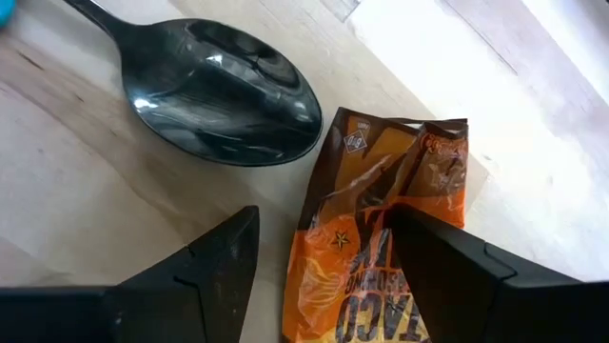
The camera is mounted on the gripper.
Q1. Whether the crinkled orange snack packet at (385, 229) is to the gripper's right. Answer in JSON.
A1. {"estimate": true}

